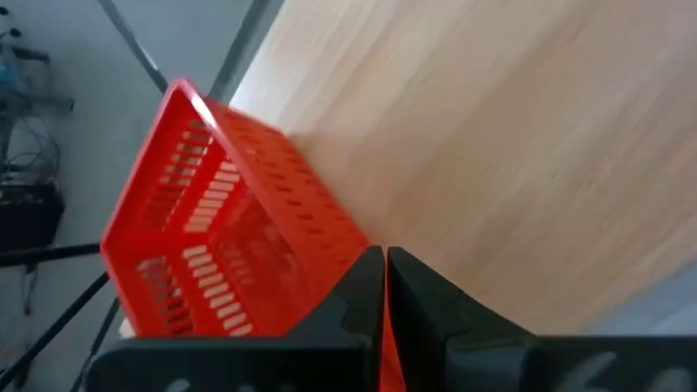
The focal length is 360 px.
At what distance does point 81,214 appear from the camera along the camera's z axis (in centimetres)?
244.1

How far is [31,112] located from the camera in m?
2.643

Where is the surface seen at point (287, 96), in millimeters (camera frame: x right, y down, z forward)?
(-34, -56, 203)

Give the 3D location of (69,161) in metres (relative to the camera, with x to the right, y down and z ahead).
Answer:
(-1.958, -0.241, 2.521)

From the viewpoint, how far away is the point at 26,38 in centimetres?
285.5

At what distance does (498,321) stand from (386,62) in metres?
0.135

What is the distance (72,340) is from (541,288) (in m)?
3.340

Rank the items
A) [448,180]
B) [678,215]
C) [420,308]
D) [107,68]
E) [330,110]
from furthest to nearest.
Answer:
[107,68]
[330,110]
[448,180]
[678,215]
[420,308]

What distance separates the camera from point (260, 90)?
215 mm

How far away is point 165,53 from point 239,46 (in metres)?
0.566

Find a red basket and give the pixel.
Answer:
(221, 234)

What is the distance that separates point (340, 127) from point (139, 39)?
2.264 m

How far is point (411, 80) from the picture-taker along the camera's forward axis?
0.161 metres

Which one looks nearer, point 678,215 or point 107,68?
point 678,215

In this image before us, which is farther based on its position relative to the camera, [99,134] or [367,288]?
[99,134]

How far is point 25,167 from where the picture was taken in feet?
8.708

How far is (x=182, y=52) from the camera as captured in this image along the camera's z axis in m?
1.748

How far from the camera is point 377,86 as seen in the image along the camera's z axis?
6.73 inches

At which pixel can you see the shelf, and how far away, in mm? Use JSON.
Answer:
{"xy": [516, 140], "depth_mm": 137}
